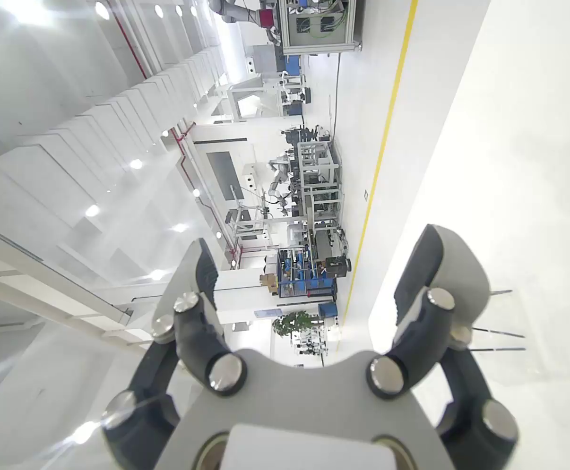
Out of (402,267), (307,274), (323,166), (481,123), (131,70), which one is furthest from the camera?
(131,70)

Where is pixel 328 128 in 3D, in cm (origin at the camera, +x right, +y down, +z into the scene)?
(106.5, -256.2, 479.8)

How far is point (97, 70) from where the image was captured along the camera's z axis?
6421 millimetres

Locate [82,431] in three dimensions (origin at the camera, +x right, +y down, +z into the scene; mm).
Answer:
(-4744, 4644, 5792)

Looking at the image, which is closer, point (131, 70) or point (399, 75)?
point (399, 75)

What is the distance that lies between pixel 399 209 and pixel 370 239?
89.3 centimetres

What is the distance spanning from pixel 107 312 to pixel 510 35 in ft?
23.704

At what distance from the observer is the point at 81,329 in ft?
19.290

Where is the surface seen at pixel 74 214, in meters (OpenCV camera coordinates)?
(-5.015, -0.535, 5.700)

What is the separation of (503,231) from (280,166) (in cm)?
423.6

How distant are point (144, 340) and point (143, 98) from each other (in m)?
7.160

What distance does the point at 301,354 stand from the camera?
8050mm

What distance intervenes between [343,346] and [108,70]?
10.310 m

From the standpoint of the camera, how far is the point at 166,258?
806.1cm

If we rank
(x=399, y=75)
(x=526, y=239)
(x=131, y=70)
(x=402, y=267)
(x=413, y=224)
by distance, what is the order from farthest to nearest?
(x=131, y=70) → (x=399, y=75) → (x=402, y=267) → (x=413, y=224) → (x=526, y=239)

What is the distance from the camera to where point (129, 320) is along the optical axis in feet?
19.900

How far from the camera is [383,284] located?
614 mm

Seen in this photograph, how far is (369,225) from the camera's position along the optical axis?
265.5 cm

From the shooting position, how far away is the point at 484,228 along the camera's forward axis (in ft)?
0.780

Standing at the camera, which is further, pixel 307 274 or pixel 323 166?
pixel 307 274

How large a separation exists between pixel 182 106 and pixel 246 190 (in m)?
3.709

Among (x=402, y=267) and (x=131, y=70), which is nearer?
(x=402, y=267)

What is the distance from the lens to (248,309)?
6.083 metres
